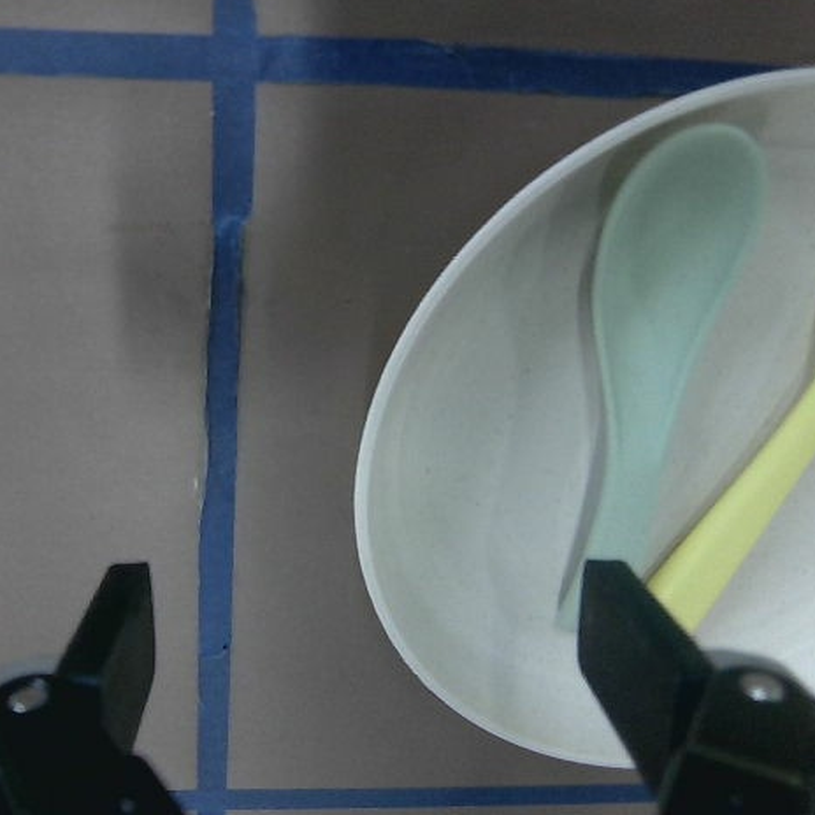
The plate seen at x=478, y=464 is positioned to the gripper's right.
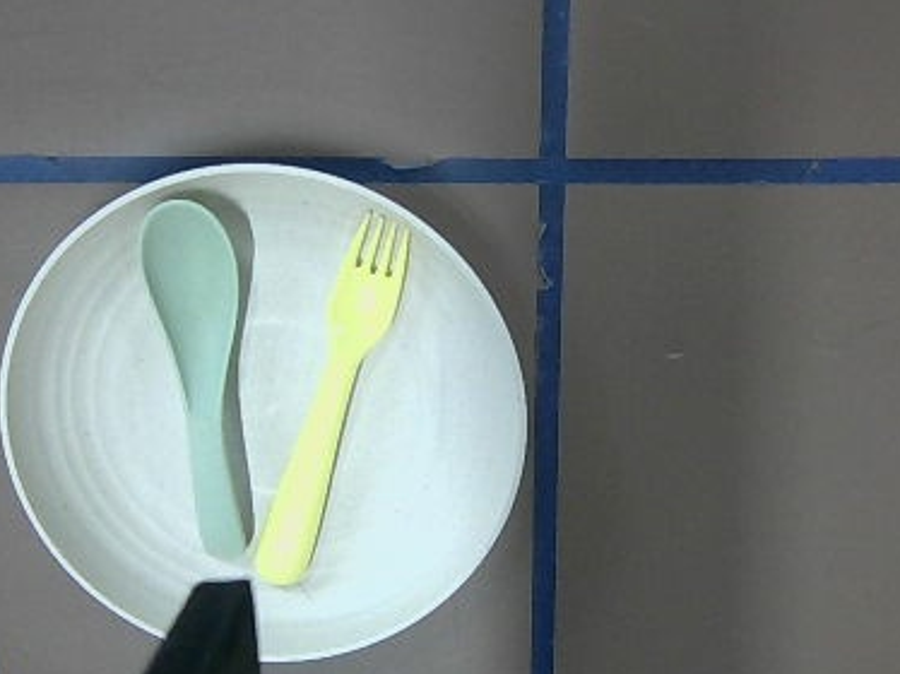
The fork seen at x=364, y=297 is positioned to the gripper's left.
